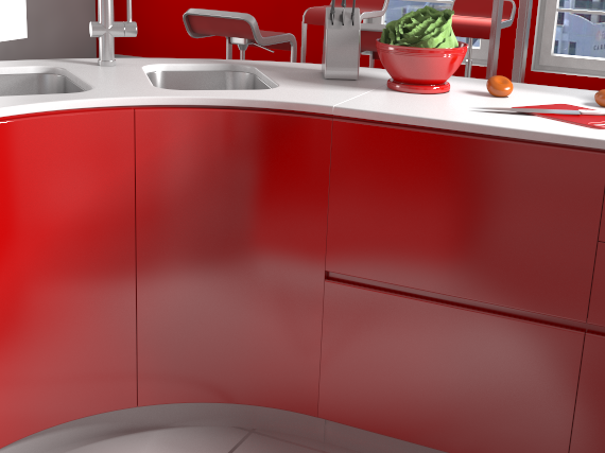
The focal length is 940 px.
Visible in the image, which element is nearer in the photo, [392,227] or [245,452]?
[392,227]

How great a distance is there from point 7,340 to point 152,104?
2.04 feet

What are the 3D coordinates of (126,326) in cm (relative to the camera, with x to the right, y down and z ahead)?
(-43, 24, 229)

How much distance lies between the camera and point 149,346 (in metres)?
2.33

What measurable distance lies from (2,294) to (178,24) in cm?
607

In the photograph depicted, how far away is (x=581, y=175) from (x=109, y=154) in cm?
103

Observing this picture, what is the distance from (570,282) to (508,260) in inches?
5.3

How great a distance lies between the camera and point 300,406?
7.77 ft

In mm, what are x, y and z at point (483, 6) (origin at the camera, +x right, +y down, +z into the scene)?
(1126, -1367, 5835)

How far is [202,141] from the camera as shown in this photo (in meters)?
2.19

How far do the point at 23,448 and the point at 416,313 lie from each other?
999mm

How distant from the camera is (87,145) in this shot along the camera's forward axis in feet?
6.91

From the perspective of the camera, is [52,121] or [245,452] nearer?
[52,121]

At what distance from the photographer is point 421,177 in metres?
2.07

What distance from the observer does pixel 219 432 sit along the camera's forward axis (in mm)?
2450

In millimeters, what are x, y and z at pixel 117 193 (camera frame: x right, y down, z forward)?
(-430, -77, 2176)

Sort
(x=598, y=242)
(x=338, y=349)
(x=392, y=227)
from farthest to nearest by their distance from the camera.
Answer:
1. (x=338, y=349)
2. (x=392, y=227)
3. (x=598, y=242)

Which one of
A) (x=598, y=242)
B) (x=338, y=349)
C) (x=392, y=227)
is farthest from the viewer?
(x=338, y=349)

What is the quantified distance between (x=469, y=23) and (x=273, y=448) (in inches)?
149

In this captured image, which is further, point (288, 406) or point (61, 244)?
point (288, 406)

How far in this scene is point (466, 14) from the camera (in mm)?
5859

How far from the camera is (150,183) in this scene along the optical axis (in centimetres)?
220

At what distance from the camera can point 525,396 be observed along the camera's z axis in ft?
6.91
